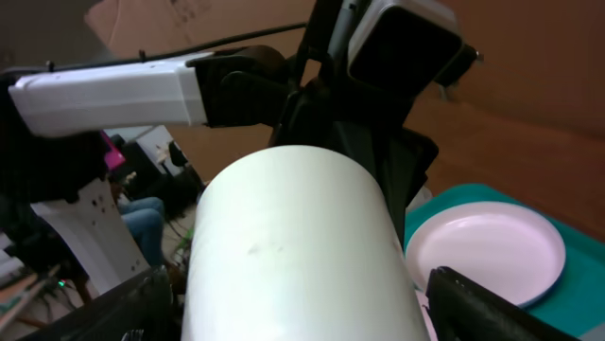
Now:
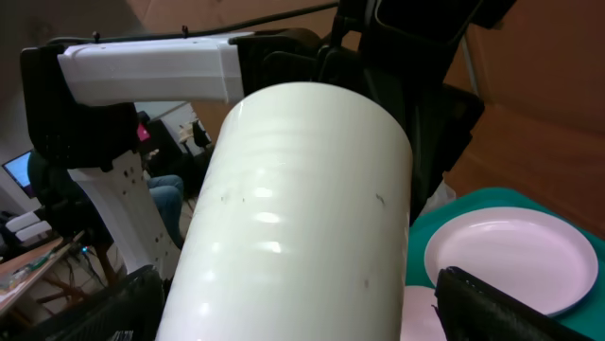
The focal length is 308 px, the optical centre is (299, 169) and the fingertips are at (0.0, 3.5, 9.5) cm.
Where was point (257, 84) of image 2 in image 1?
[219, 106]
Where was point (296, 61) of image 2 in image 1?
[256, 81]
